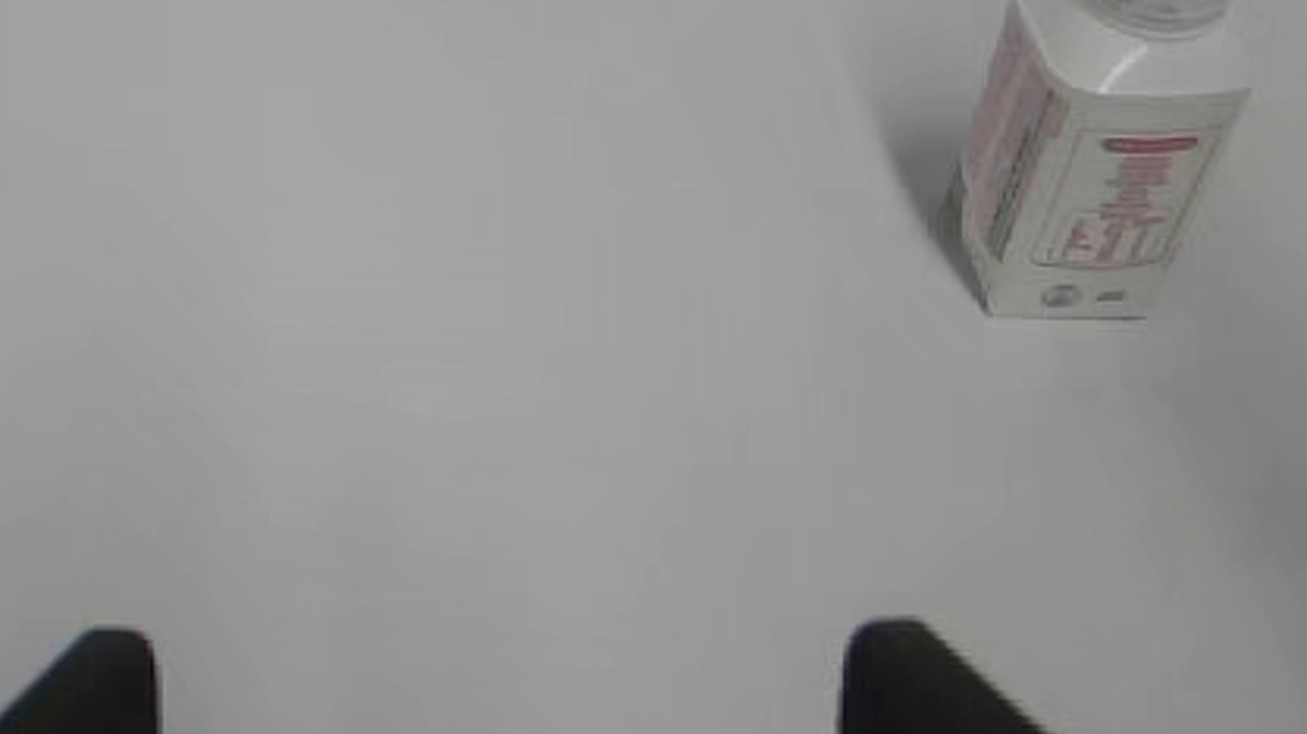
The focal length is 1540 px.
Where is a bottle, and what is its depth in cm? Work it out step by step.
Location: (1095, 164)
Opposite edges: (984, 76), (1228, 147)
Size in pixels = √((1228 - 984)² + (147 - 76)²) = 254 px
True size ≈ 6.5 cm
Distance = focal length × true size / size in pixels = 1540 × 6.5 / 254 = 39.4 cm
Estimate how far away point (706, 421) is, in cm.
42.2
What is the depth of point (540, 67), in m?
0.524
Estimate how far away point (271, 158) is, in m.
0.497
